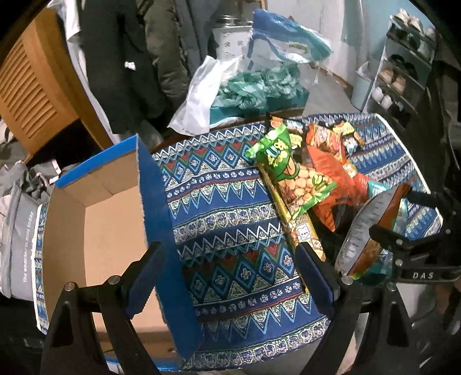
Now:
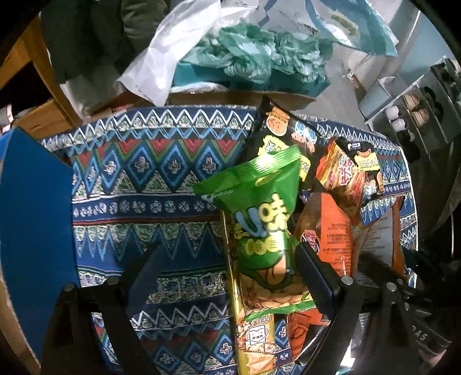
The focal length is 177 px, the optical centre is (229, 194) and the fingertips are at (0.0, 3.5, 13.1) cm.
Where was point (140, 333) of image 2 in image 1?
[225, 250]
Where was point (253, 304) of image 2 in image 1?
[290, 199]
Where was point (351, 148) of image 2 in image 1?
[328, 125]
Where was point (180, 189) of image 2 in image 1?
[237, 166]
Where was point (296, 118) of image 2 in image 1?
[286, 118]
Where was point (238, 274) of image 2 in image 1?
[277, 184]
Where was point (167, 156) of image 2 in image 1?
[225, 152]
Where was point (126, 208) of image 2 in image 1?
[209, 177]
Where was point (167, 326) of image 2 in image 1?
[244, 240]
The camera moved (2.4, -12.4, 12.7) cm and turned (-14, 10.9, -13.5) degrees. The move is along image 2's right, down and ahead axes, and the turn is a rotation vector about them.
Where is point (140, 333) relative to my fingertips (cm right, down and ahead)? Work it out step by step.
In image 1: (225, 250)
Lens distortion: too large to triangulate
Estimated depth: about 11.6 cm
Right of the camera: about -8.7 cm
Down from the camera: about 13.5 cm
From the fingertips = (right, down, depth) - fingertips = (-8.7, 13.5, 11.6) - (0.0, 3.5, 13.1) = (-8.7, 10.0, -1.5) cm
Would the fingertips close on that exact spot? no
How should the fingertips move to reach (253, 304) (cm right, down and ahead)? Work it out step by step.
In image 1: (290, 199)
Lens distortion: too large to triangulate
Estimated depth: about 11.6 cm
Right of the camera: about 1.8 cm
Down from the camera: about 8.5 cm
From the fingertips = (right, down, depth) - fingertips = (1.8, 8.5, 11.6) - (0.0, 3.5, 13.1) = (1.8, 5.0, -1.5) cm
Would the fingertips close on that exact spot? no
